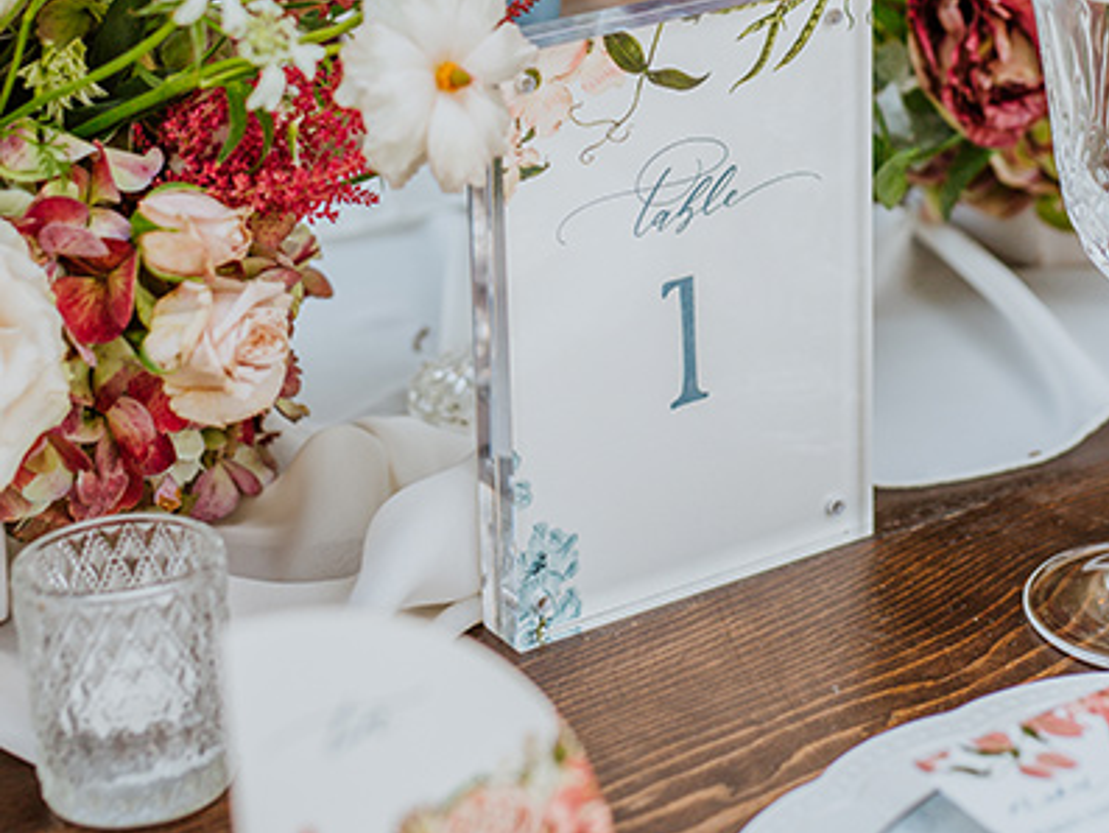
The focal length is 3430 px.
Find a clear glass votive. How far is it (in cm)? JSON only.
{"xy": [124, 666], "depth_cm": 82.9}
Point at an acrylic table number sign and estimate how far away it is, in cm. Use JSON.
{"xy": [674, 303], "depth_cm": 92.0}
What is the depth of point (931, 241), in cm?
112.3
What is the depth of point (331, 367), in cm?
107.6
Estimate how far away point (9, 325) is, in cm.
83.4
